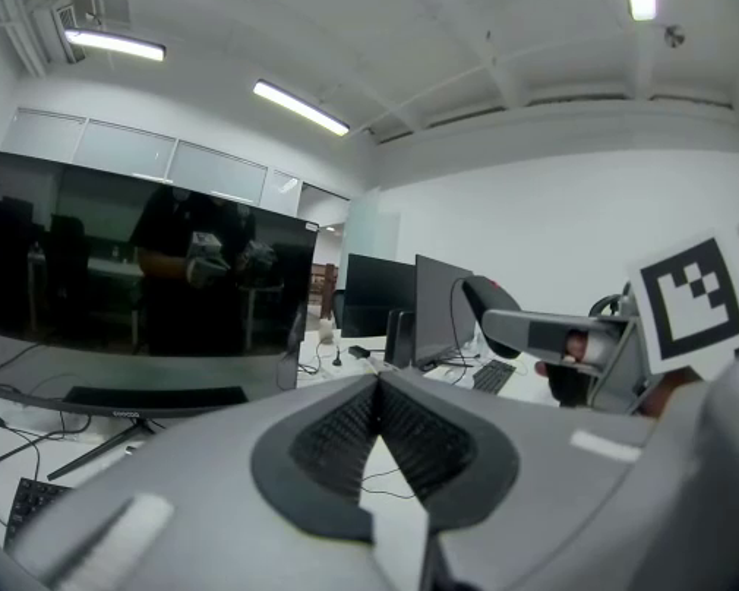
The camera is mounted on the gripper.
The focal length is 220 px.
Could you estimate how far point (502,271) is from the camera?
=> around 1.96 m
How far is point (309,120) located from point (569,255)?
=> around 3.60 m
At what distance from the camera does point (309,120) appear?
=> around 2.56 m
What's the distance from my viewpoint to point (569,255)?
=> around 1.50 m
camera to point (464,212) distance pls
=> around 2.26 m
which one is more distant point (439,354) or point (370,272)
=> point (370,272)
What's the camera depth reading for point (207,141)?
=> around 1.83 m
